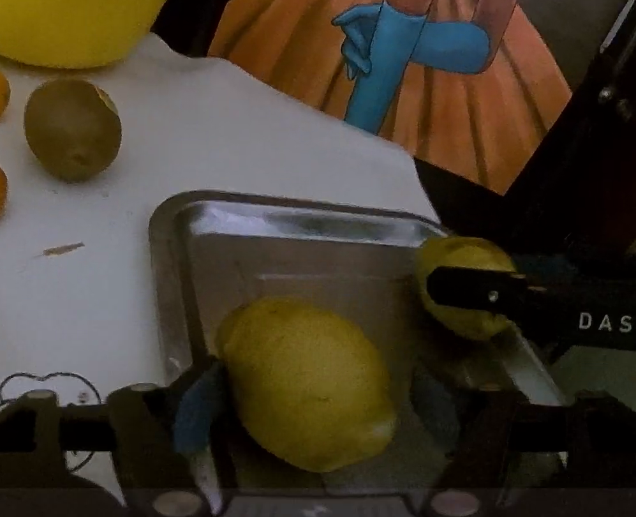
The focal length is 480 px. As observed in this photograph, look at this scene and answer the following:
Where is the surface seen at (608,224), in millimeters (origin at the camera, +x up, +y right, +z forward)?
(57, 509, 714)

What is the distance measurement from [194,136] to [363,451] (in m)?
0.265

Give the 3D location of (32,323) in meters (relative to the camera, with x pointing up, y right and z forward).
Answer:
(-0.026, -0.111, 0.158)

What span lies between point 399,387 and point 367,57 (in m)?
0.598

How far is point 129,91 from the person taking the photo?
1.106 feet

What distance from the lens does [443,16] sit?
64.2 centimetres

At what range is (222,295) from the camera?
213 mm

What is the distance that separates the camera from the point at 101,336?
6.70 inches

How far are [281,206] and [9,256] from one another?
0.493ft

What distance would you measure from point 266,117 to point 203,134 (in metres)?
0.090

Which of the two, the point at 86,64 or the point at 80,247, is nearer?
the point at 80,247

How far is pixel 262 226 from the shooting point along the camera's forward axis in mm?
263

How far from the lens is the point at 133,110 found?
1.042 feet

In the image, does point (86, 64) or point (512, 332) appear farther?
point (86, 64)

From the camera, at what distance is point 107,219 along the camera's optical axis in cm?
22.3

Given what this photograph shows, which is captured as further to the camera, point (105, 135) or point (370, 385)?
point (105, 135)

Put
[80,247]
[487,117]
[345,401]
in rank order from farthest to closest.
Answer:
[487,117], [80,247], [345,401]

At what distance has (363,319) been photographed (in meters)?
0.241

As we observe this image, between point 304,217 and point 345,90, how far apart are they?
0.504 meters

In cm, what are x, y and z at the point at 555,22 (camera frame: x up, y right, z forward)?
(39.2, 39.8, 64.3)

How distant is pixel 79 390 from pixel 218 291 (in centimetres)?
8.3

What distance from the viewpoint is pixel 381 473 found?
0.173m

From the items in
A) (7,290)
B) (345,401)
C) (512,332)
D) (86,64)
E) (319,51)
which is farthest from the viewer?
(319,51)
